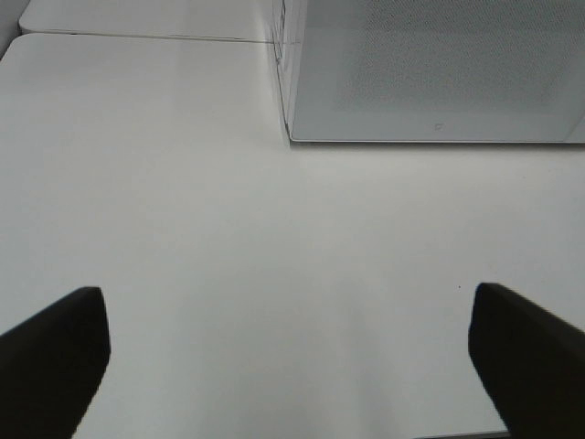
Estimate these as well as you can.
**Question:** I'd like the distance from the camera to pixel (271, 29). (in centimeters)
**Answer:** about 68.4 centimeters

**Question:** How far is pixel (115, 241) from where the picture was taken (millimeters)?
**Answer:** about 414 millimeters

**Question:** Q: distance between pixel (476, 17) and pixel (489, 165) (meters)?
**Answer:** about 0.178 meters

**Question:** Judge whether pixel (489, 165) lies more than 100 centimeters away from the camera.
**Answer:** no

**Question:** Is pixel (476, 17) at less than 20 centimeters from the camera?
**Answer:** no

